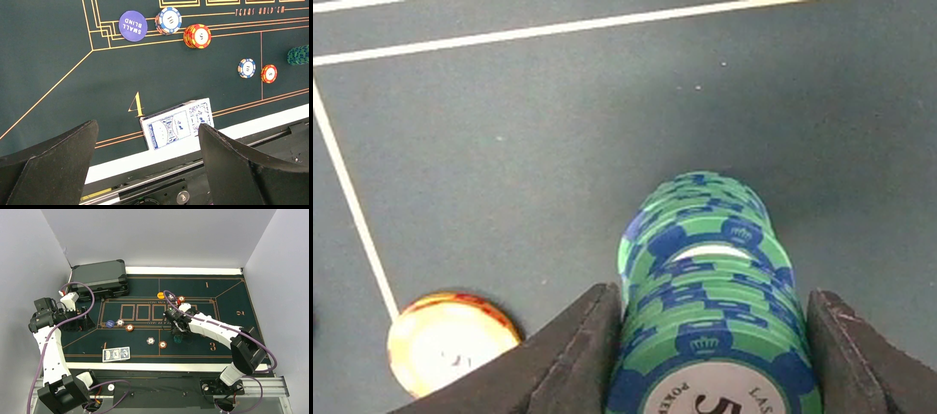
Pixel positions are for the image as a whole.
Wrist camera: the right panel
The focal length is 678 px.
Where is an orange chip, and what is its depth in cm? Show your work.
Location: (452, 339)
Edge pixels: (390, 366), (497, 305)
Apparent span = sqrt((497 - 390)^2 + (366 - 305)^2) = 123 px
Actual span ≈ 3.9 cm
Depth = focal length * actual span / apparent span = 678 * 3.9 / 123 = 21.5 cm
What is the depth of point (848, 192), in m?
0.196
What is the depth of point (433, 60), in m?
0.177
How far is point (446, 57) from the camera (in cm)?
17.7
